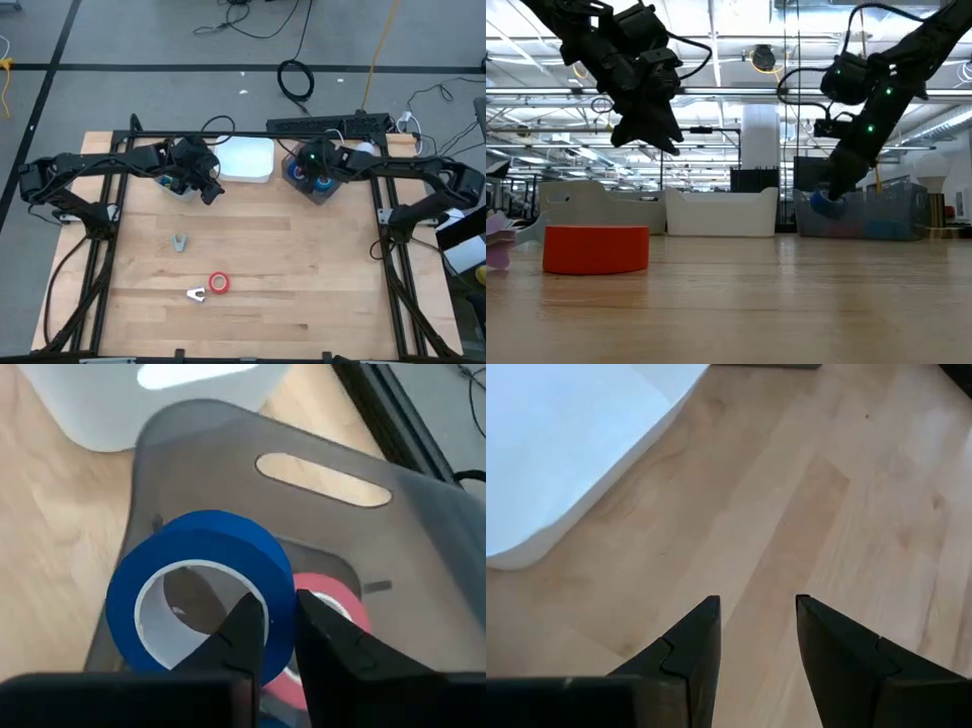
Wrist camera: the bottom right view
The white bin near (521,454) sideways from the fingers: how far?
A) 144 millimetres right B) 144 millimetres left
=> B
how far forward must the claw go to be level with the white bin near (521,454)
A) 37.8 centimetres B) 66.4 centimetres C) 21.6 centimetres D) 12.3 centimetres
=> D
